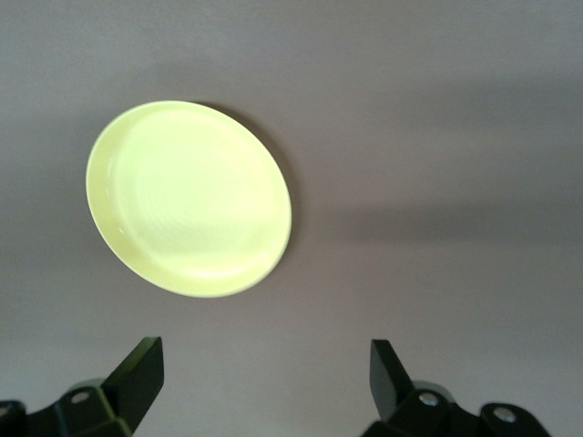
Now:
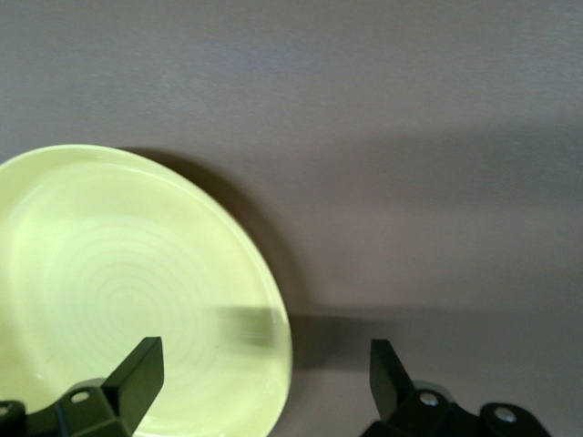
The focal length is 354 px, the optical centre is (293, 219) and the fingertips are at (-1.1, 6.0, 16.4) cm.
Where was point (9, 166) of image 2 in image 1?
[118, 119]
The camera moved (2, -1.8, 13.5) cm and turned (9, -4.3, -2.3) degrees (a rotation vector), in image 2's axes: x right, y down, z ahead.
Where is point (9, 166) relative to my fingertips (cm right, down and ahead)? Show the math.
In image 1: (118, 119)
Lens distortion: small
Corrected for the turn = (118, 119) rotated by (-9, 4.3, 2.3) degrees = (158, 173)
Parallax in x = 158 - 9 = 149 px
Pixels from centre = 158 - 293 = -135 px
Depth = (focal length · move right - pixels from centre · move ahead) / parallax = (354 · 2 - (-135) · 13.5) / 149 = (708 - (-1822.5)) / 149 = 2530.5 / 149 = 17.0 cm
Right of the camera ≈ -13.8 cm
Down from the camera ≈ -2.6 cm
Offset = (right, down, depth) - fingertips = (-13.8, -2.6, 17.0) - (-1.1, 6.0, 16.4) = (-12.7, -8.6, 0.6) cm
Would closing now pinch that exact spot? no
